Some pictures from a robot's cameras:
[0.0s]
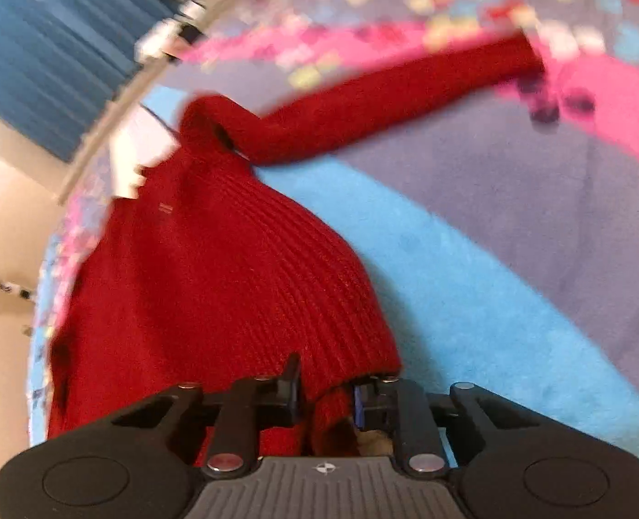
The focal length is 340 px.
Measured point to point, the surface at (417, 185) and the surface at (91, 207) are 99.4 centimeters apart.
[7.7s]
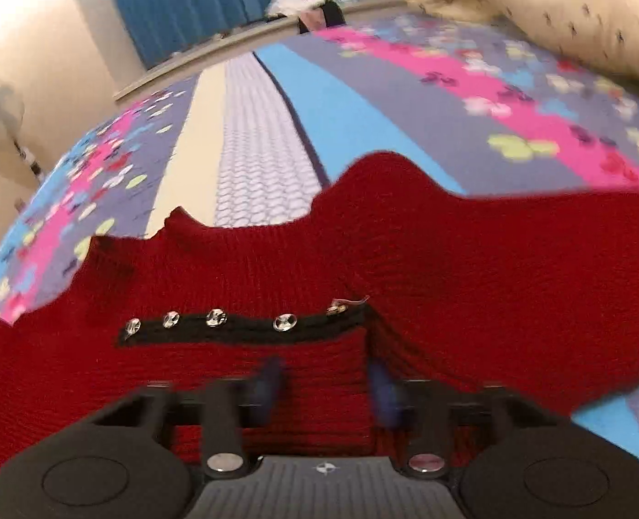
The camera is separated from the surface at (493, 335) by 13.1 centimeters.
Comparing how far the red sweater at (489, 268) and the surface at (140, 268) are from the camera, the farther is the surface at (140, 268).
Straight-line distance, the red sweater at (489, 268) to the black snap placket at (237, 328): 12.7 centimeters.
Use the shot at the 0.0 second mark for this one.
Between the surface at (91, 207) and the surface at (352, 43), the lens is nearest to the surface at (352, 43).
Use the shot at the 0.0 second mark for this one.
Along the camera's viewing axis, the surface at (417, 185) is 23.9 centimeters out.
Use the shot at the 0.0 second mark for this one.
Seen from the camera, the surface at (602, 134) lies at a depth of 16.9 centimeters.
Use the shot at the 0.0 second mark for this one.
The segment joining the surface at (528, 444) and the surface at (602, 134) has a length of 23.5 centimeters.
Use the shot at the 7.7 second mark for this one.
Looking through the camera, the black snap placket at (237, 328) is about 16.0 centimeters away.
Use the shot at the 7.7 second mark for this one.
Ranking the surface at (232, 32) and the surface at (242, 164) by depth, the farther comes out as the surface at (232, 32).
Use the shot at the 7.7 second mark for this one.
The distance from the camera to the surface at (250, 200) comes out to 32.6 centimeters.
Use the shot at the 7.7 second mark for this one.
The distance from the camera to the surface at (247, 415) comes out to 8.0 centimeters.
